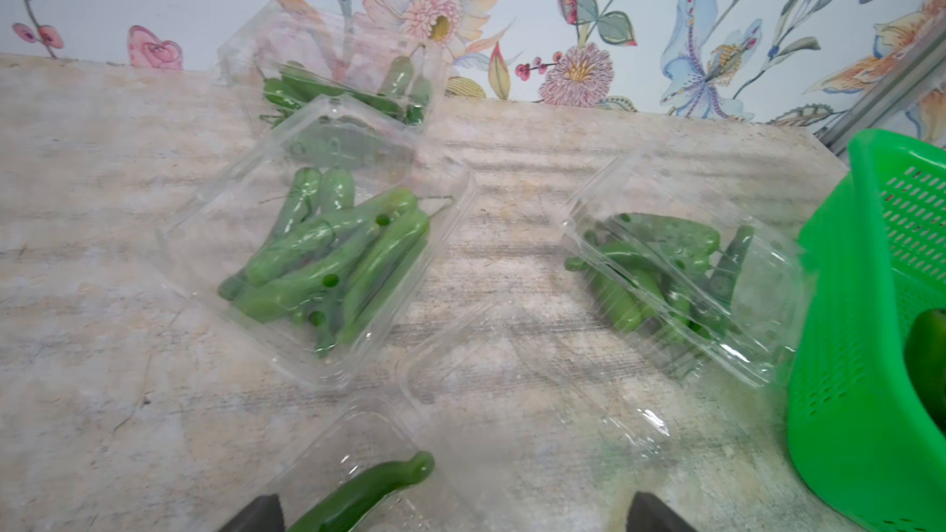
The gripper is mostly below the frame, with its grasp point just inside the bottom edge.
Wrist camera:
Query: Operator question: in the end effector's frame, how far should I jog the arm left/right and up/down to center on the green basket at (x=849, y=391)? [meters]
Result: right 0.229, then down 0.045
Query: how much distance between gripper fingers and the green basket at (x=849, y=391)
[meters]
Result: 0.256
